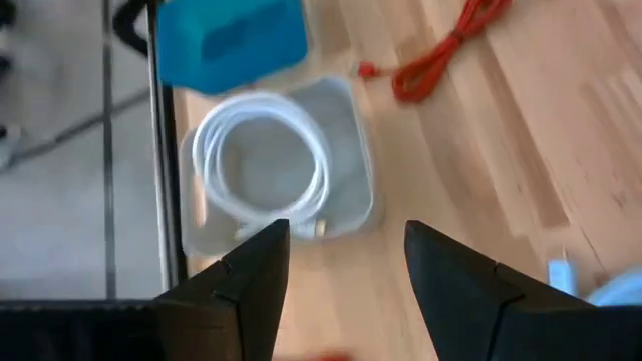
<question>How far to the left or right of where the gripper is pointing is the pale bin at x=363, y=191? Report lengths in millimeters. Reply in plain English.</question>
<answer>32 millimetres right.</answer>
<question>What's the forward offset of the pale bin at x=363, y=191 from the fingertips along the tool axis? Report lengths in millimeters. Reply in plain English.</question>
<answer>Looks like 227 millimetres.</answer>
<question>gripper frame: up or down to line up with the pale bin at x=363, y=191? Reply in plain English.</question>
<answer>Move down.</answer>
